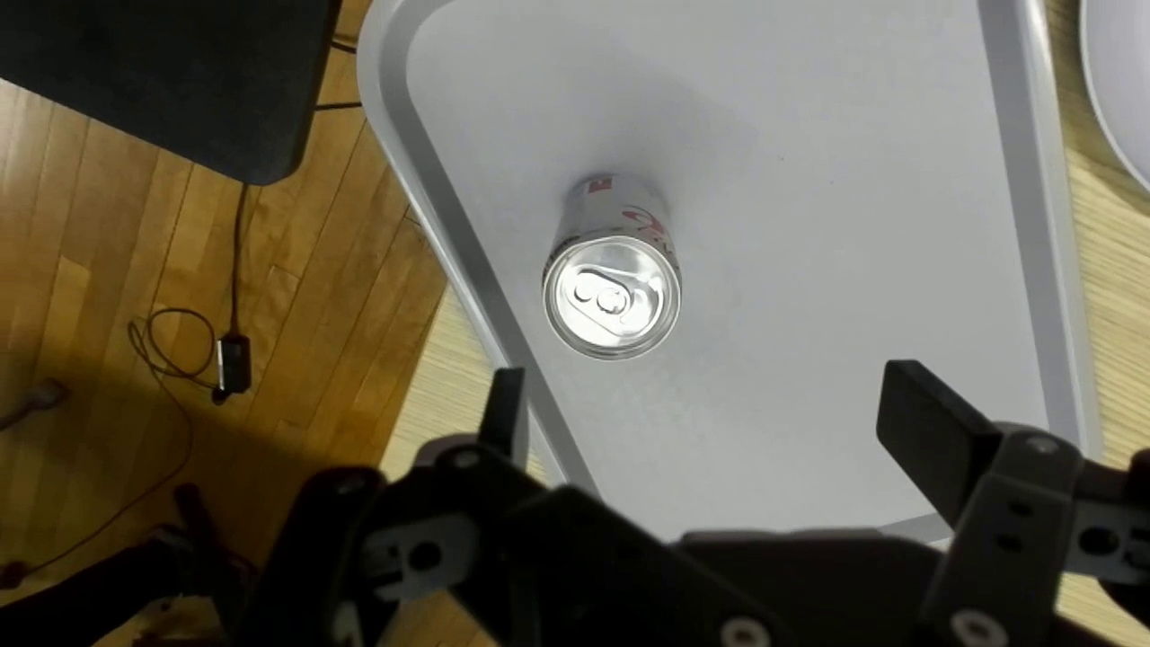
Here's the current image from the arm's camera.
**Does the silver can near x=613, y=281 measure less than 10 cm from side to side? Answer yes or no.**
yes

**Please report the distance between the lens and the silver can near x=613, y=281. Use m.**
roughly 0.254 m

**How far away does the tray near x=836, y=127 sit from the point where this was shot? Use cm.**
roughly 32.5 cm

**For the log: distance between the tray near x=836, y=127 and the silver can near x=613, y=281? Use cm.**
roughly 15.6 cm

